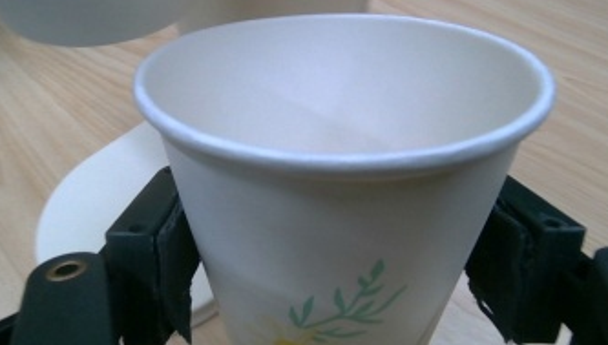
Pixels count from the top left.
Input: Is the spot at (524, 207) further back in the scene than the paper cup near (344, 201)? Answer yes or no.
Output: yes
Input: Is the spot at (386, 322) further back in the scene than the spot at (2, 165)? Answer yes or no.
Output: no
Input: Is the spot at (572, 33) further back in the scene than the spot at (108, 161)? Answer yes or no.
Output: yes
